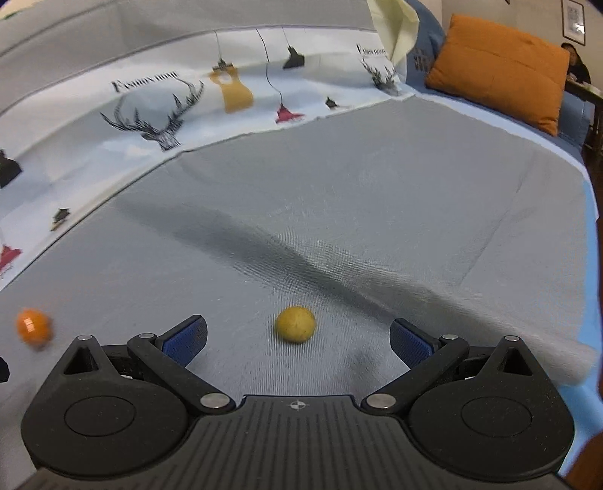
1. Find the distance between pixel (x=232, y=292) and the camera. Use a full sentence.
In camera coordinates, pixel (x=232, y=292) has a depth of 21.2 cm.
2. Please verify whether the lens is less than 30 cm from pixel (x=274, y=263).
yes
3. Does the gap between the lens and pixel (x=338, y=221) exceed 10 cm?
yes
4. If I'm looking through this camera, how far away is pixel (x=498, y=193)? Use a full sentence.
Relative to the camera, pixel (x=498, y=193) sits at a depth of 29.7 cm.
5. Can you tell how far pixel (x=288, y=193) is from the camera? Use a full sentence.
Along the camera's viewing axis, pixel (x=288, y=193) is 30.0 cm out.
